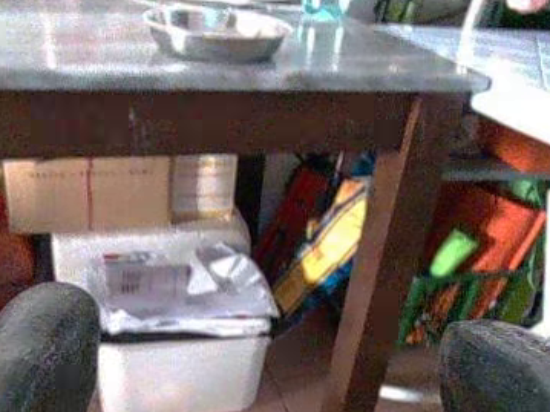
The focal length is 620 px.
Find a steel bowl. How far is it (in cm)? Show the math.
Position in the image: (218, 45)
Edges: (151, 30), (283, 38)
Apparent size = √((283 - 151)² + (38 - 30)²) = 132 px
Real size ≈ 13.3 cm
Distance from the camera = focal length × real size / apparent size = 620 × 13.3 / 132 = 62.5 cm
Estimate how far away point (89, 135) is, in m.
0.623
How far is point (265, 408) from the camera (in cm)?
124.4
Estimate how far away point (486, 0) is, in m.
0.997
